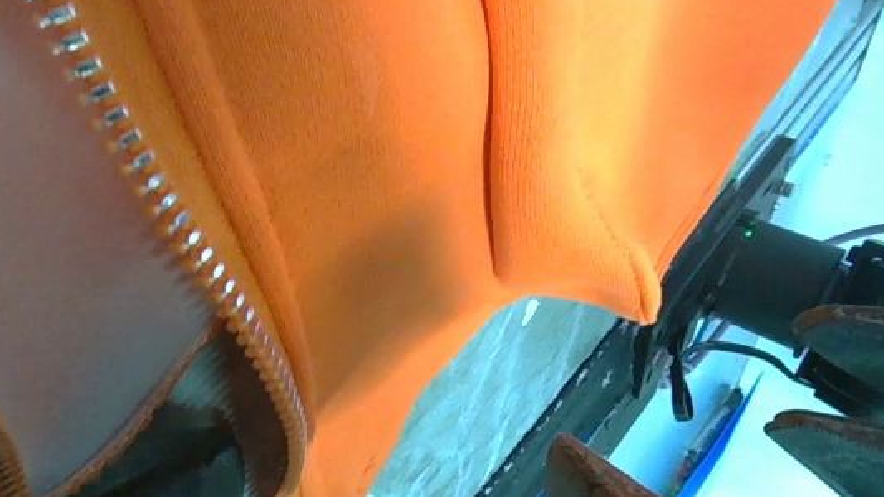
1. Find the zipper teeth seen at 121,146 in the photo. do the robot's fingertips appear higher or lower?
Lower.
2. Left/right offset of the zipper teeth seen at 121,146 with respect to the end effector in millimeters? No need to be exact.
Left by 25 mm.
